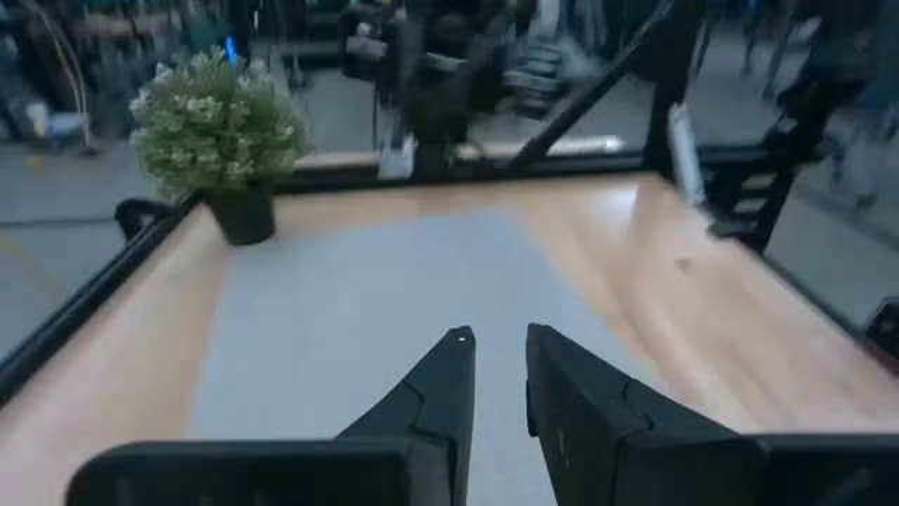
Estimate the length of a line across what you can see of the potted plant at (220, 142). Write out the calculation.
True size ≈ 15.8 cm
Edges: (183, 193), (269, 77)
Size in pixels = sqrt((269 - 183)^2 + (193 - 77)^2) = 144 px
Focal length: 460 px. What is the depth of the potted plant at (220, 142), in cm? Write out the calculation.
Distance from the camera = focal length * true size / size in pixels = 460 * 15.8 / 144 = 50.5 cm
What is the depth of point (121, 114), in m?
3.859
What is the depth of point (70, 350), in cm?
41.6
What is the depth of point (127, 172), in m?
3.217
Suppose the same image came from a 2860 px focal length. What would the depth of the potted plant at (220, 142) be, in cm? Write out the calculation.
Distance from the camera = focal length * true size / size in pixels = 2860 * 15.8 / 144 = 313.8 cm
